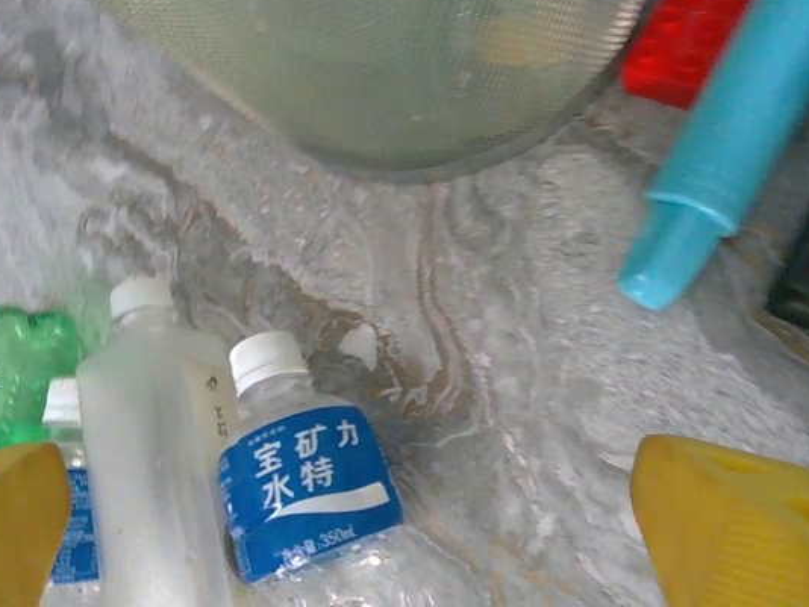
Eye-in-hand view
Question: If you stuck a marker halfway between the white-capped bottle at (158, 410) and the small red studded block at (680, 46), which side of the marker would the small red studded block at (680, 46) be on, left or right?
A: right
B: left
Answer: A

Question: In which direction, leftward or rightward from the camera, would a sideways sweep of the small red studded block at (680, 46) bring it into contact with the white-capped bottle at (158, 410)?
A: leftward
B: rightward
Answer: A

